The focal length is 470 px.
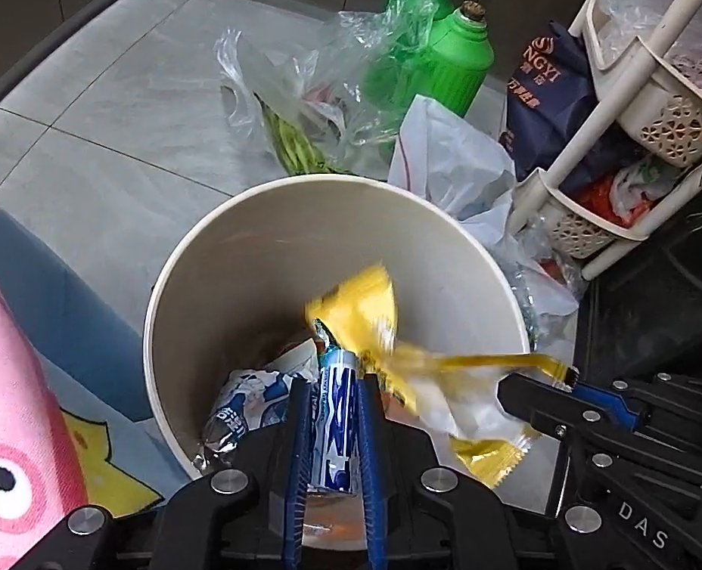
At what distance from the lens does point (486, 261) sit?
25.8cm

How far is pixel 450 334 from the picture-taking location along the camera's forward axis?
1.024 ft

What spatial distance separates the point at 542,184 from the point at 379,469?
2.285 feet

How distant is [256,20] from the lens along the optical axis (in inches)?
41.57

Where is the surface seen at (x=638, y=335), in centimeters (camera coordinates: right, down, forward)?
(51.0, 8.9, 70.8)

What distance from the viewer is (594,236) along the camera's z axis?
736mm

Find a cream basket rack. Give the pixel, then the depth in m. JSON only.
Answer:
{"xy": [689, 93], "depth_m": 0.433}

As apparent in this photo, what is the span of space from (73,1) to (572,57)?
113.4cm

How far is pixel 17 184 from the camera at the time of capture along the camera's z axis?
0.72 meters

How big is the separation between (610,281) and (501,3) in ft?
2.19

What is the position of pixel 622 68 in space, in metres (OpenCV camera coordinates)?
(0.357, -0.282, 0.486)

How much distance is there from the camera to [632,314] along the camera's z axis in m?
0.75

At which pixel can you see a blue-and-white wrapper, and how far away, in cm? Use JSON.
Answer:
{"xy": [337, 425], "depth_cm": 11.2}

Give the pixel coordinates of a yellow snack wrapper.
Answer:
(364, 312)

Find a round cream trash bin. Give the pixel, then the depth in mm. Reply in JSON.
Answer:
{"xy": [228, 244], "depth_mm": 259}

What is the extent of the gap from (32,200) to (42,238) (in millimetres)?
96

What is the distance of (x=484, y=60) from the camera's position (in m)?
0.67

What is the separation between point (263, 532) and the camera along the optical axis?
6.9 cm

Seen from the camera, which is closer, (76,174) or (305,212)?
(305,212)

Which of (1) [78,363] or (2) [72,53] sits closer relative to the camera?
(1) [78,363]

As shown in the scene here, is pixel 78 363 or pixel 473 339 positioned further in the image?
pixel 473 339
